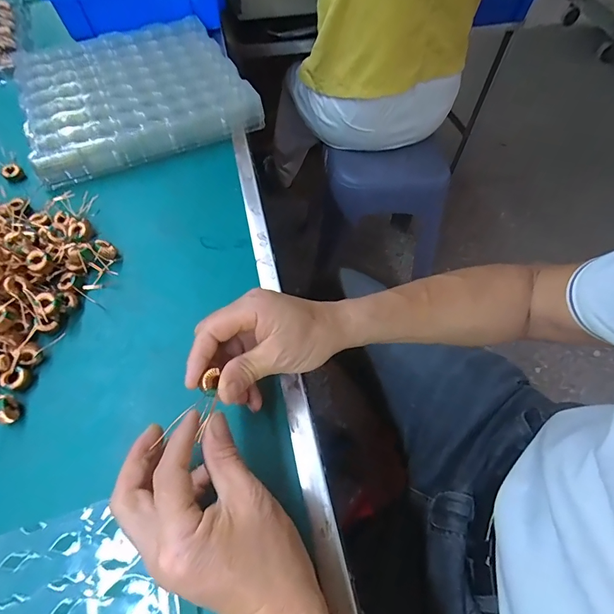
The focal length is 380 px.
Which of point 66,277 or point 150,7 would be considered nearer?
point 66,277

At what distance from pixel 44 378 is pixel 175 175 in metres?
0.27

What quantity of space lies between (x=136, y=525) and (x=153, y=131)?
0.43 meters

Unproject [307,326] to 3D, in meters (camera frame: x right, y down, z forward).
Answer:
(0.001, 0.015, 0.295)

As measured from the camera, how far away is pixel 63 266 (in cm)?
38.9

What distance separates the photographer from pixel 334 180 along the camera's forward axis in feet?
2.85

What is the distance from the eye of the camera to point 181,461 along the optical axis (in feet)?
0.77

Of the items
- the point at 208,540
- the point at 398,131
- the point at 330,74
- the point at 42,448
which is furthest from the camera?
the point at 398,131

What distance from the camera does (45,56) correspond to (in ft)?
1.85

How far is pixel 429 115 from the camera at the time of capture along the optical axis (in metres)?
0.82

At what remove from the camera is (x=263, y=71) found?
3.964 feet

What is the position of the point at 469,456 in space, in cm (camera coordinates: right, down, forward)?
(18.1, 16.6, 42.1)

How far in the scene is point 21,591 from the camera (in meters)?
0.26

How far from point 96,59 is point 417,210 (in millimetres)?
676

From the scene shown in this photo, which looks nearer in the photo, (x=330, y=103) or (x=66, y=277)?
(x=66, y=277)

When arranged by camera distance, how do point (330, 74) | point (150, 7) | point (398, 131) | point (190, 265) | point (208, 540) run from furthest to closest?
1. point (398, 131)
2. point (330, 74)
3. point (150, 7)
4. point (190, 265)
5. point (208, 540)

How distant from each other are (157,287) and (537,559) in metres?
0.41

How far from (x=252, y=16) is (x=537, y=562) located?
1.07 m

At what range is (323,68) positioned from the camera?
0.73 m

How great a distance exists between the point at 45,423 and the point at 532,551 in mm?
412

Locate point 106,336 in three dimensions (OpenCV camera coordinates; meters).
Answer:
(-0.193, 0.028, 0.371)

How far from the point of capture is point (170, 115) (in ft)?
1.62

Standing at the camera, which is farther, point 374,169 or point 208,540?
point 374,169
